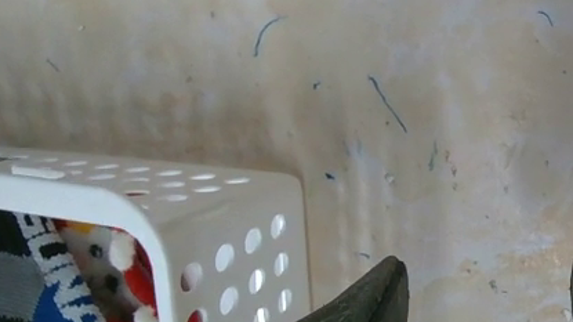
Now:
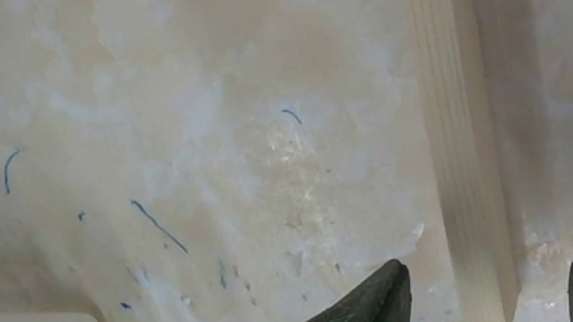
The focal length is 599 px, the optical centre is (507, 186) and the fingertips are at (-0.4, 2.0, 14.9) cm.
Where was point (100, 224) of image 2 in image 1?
[331, 95]
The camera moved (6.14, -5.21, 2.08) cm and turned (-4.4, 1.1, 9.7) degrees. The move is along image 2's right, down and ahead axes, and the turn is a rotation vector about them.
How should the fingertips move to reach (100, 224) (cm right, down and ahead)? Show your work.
Same point in image 1: (331, 95)
Lens distortion: small
With the camera's turn undone = (331, 95) rotated by (4.4, -1.1, -9.7) degrees = (299, 80)
Disparity in x = 299 - 100 = 199 px
Pixels from centre = 299 - 507 = -208 px
Depth = (focal length · move right - pixels from centre · move ahead) / disparity = (599 · 6.14 - (-208) · 2.08) / 199 = (3677.86 - (-432.64)) / 199 = 4110.5 / 199 = 20.7 cm
Right of the camera ≈ -14.3 cm
Down from the camera ≈ 1.3 cm
From the fingertips = (right, down, depth) - fingertips = (-14.3, 1.3, 20.7) - (-0.4, 2.0, 14.9) = (-13.9, -0.7, 5.8) cm
Would closing now pinch that exact spot? no
